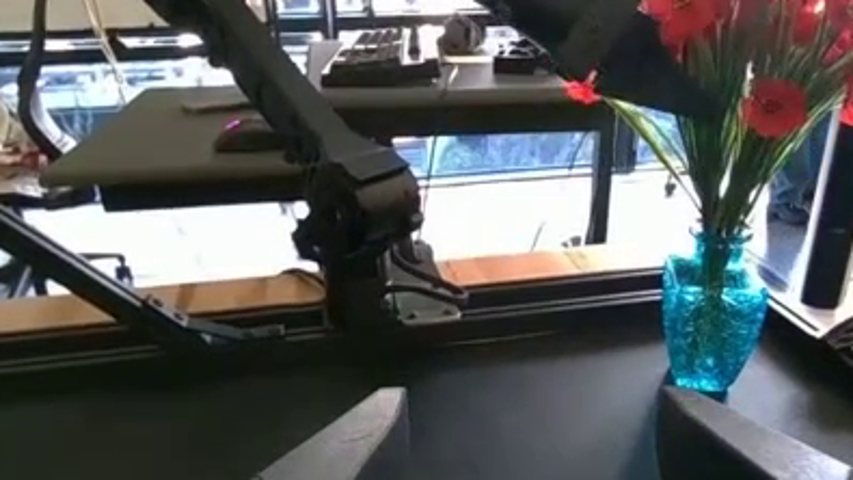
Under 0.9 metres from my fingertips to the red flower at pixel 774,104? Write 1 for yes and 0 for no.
1
